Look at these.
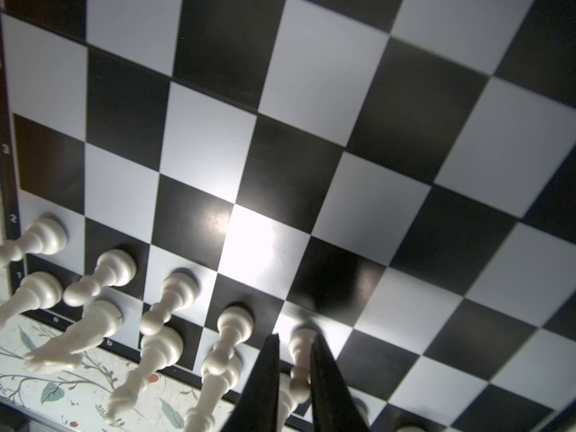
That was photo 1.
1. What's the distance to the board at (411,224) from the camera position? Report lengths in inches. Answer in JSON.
{"estimate_in": 3.4}
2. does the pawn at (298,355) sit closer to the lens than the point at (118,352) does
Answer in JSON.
{"estimate": true}
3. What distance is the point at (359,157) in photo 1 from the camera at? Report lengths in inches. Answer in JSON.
{"estimate_in": 3.2}
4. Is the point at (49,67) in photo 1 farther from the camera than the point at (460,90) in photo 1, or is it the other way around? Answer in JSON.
{"estimate": "point at (49,67) in photo 1"}
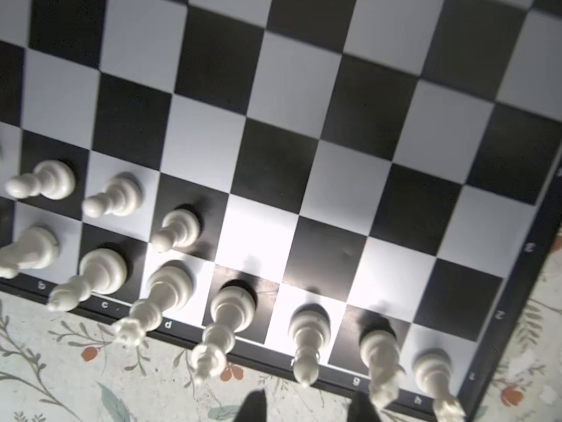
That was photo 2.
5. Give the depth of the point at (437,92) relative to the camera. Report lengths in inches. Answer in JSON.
{"estimate_in": 5.3}
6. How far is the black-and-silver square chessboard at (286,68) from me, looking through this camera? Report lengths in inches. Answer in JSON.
{"estimate_in": 5.6}
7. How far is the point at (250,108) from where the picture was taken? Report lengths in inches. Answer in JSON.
{"estimate_in": 5.8}
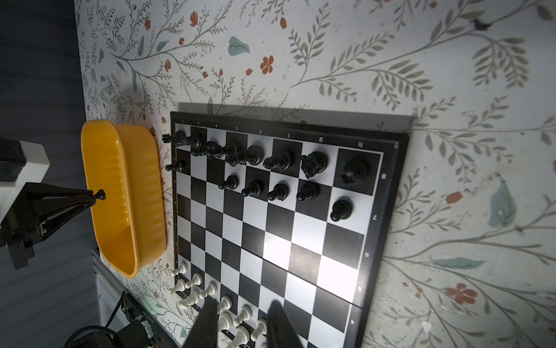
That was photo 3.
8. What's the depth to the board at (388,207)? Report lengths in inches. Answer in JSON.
{"estimate_in": 7.7}
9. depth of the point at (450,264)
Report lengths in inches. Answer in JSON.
{"estimate_in": 7.7}
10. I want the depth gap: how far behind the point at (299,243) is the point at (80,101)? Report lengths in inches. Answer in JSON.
{"estimate_in": 11.3}
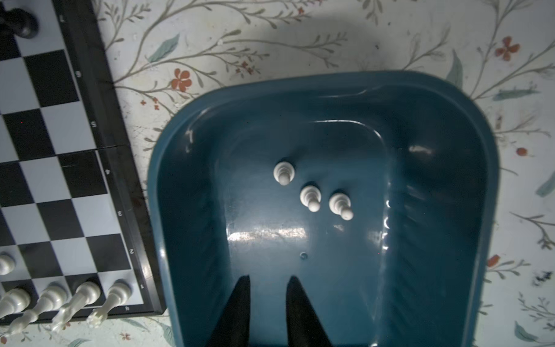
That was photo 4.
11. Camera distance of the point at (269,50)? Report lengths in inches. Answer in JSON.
{"estimate_in": 5.7}
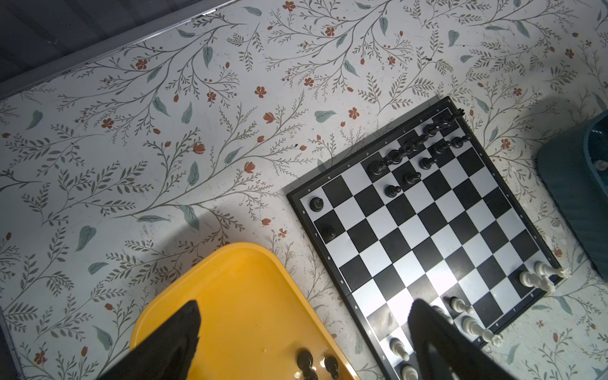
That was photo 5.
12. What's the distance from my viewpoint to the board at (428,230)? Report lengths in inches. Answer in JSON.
{"estimate_in": 11.3}
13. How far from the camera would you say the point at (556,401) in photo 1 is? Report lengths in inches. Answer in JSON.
{"estimate_in": 4.0}
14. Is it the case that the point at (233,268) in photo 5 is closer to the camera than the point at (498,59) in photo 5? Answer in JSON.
{"estimate": true}
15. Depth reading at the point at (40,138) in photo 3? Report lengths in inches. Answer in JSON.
{"estimate_in": 18.6}
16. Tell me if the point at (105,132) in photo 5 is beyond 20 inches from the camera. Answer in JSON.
{"estimate": false}
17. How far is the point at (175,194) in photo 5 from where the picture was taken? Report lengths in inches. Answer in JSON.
{"estimate_in": 11.3}
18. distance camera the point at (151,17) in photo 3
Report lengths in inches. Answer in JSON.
{"estimate_in": 12.8}
